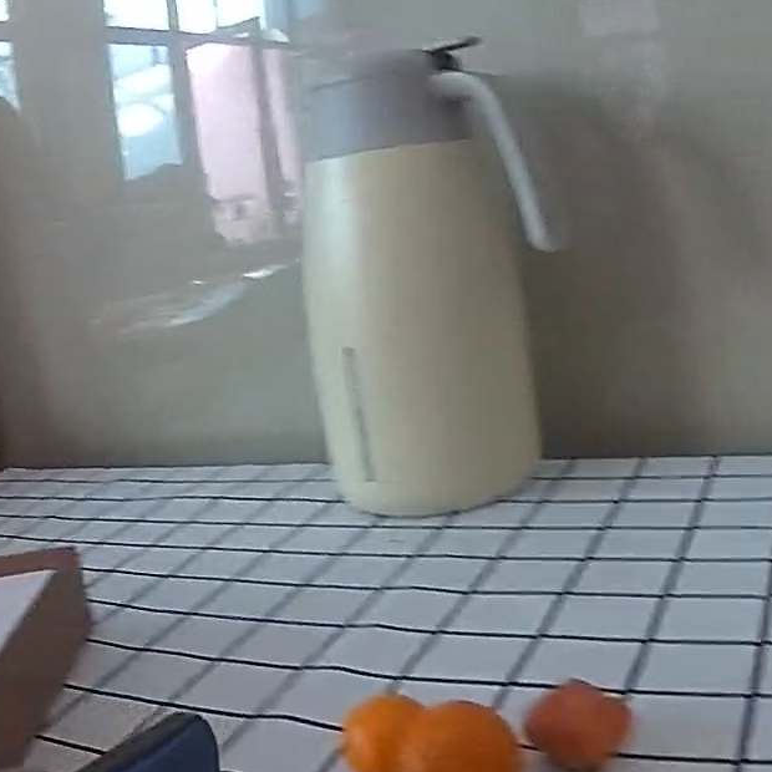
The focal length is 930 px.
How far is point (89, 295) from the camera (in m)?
0.752
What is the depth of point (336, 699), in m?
0.364
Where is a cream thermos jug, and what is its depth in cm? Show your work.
Location: (414, 274)
Edge pixels: (306, 284), (518, 275)
Size in pixels = √((518 − 306)² + (284 − 275)²) = 212 px
Real size ≈ 12.6 cm
Distance from the camera = focal length × real size / size in pixels = 930 × 12.6 / 212 = 55.3 cm
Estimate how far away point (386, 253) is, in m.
0.503
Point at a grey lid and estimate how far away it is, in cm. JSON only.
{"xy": [379, 100], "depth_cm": 48.2}
